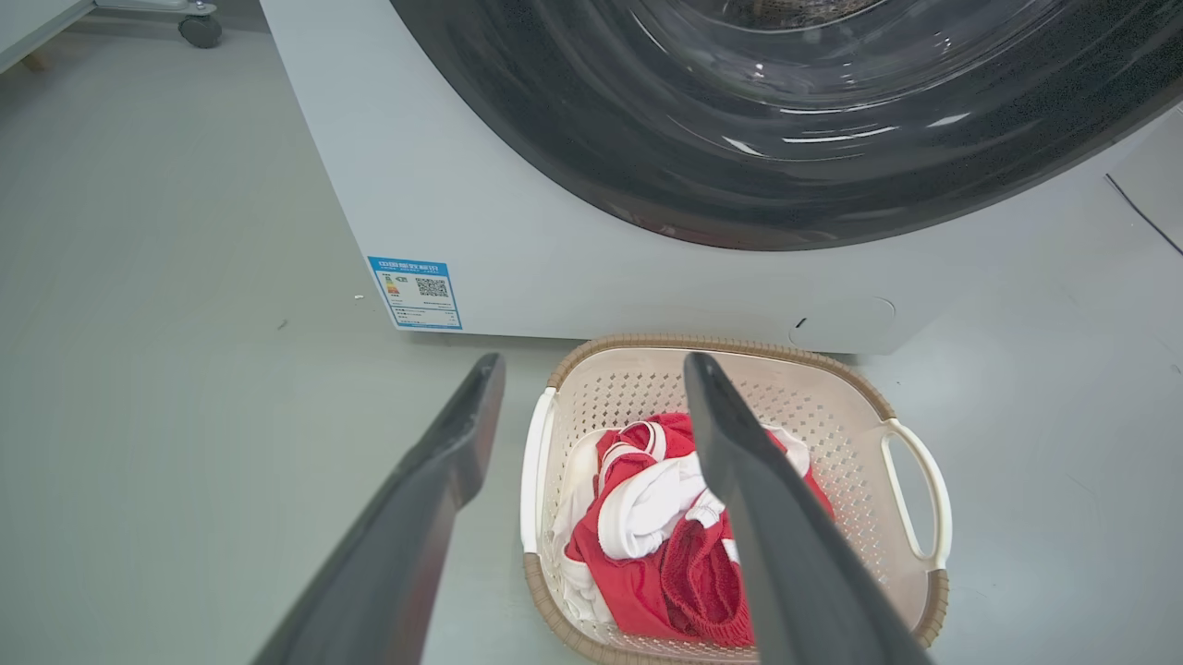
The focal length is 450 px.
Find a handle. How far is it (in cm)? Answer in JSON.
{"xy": [543, 409], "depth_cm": 33.6}
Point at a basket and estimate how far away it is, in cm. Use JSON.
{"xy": [614, 384], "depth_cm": 40.6}
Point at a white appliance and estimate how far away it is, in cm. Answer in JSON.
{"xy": [499, 259], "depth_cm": 40.9}
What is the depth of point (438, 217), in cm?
36.7
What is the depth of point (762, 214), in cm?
31.3
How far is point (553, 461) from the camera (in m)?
0.363
